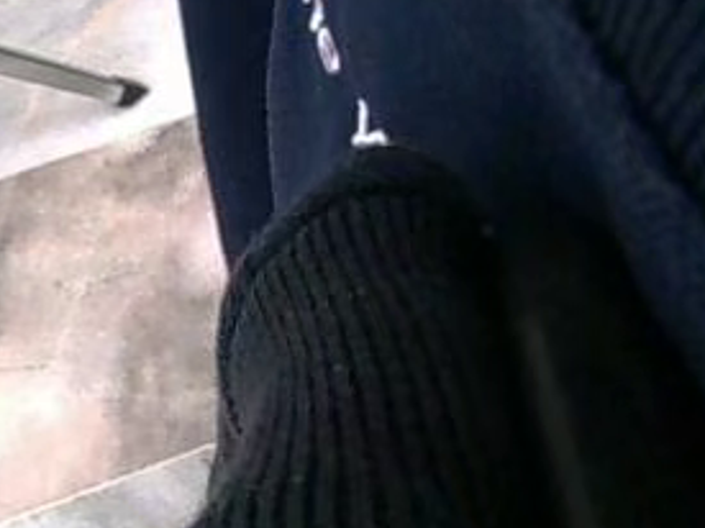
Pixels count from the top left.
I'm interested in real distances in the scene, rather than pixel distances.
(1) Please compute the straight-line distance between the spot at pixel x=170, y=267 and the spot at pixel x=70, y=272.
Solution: Roughly 8.5cm.
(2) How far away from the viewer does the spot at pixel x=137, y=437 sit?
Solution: Roughly 77.7cm.
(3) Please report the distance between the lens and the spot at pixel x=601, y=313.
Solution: Roughly 7.0cm.
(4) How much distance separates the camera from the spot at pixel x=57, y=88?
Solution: Roughly 86.0cm.
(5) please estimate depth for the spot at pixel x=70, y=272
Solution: Roughly 85.3cm.
